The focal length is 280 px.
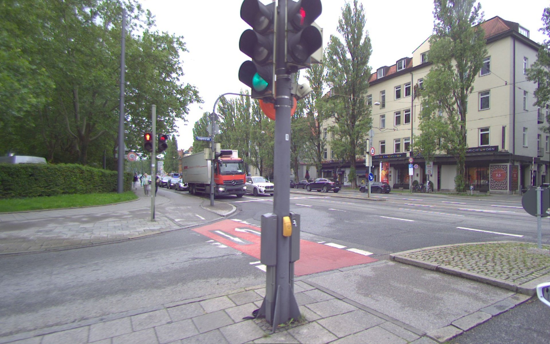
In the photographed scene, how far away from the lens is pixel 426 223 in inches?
370

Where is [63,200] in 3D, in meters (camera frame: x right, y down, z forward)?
(-9.56, 1.12, 12.65)

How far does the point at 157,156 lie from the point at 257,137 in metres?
37.8

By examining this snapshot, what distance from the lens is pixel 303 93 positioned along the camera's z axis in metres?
2.75

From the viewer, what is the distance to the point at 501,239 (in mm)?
6536

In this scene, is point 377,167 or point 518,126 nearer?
point 518,126

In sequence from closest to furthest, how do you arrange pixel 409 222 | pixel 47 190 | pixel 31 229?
pixel 31 229
pixel 409 222
pixel 47 190

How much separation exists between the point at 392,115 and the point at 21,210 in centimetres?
4709

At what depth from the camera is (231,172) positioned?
69.8ft

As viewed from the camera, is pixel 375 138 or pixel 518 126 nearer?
pixel 518 126

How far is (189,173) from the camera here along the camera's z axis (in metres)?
27.1

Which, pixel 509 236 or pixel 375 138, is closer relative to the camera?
pixel 509 236

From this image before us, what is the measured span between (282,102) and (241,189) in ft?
63.0

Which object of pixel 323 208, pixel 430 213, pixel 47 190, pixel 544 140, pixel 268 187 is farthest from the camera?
pixel 544 140

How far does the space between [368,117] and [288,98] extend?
4544cm

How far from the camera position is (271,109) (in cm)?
289

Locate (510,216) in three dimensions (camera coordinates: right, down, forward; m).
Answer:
(9.15, 1.58, 11.09)

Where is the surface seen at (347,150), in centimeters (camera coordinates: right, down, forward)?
(1093, -356, 4398)

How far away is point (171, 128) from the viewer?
1546 inches

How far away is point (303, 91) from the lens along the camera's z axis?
2829 mm

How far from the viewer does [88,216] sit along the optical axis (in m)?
9.63

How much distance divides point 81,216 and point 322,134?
56534 mm

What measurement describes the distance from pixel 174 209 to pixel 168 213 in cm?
118
